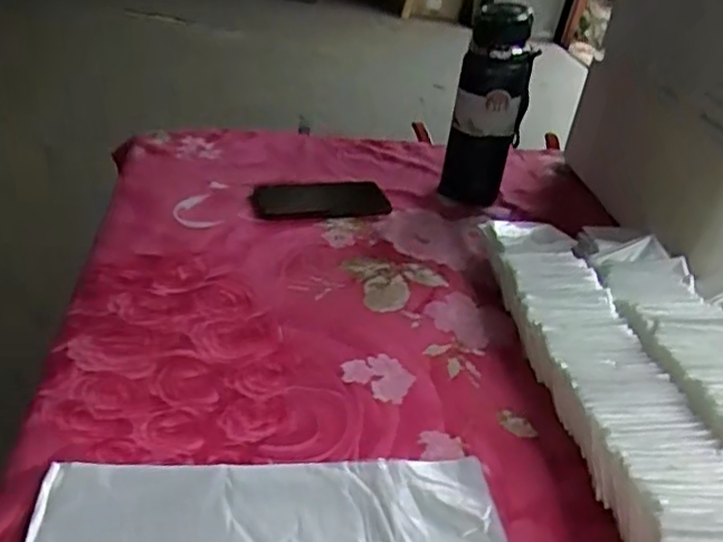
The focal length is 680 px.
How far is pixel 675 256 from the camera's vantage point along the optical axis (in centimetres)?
70.3

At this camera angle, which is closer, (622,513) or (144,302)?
(622,513)

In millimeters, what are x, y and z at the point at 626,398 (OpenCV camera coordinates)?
(208, 100, 539)

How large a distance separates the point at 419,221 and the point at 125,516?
1.592 feet

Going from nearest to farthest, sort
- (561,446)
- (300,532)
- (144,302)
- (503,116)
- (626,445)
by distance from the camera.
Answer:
1. (300,532)
2. (626,445)
3. (561,446)
4. (144,302)
5. (503,116)

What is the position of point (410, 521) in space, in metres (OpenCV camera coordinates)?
(0.033, 0.171, 0.465)

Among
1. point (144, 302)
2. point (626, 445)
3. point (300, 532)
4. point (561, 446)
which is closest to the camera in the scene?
point (300, 532)

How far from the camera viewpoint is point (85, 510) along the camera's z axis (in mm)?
441

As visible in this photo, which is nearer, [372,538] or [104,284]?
[372,538]

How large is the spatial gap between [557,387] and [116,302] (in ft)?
1.309

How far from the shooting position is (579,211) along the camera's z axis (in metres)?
0.913

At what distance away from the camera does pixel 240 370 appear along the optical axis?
56.2 cm

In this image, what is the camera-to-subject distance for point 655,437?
1.656 ft

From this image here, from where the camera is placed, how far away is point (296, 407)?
1.786 ft

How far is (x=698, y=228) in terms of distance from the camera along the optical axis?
71.2cm

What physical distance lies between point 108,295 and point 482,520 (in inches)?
15.30

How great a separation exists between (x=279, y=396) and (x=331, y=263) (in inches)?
7.73

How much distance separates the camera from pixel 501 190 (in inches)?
34.54

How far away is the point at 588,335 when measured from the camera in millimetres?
603

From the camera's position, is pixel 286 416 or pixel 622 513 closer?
pixel 622 513

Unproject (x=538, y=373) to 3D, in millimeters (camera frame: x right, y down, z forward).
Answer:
(155, 90, 600)

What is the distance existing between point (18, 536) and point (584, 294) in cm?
50.6

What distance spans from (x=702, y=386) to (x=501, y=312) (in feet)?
0.665
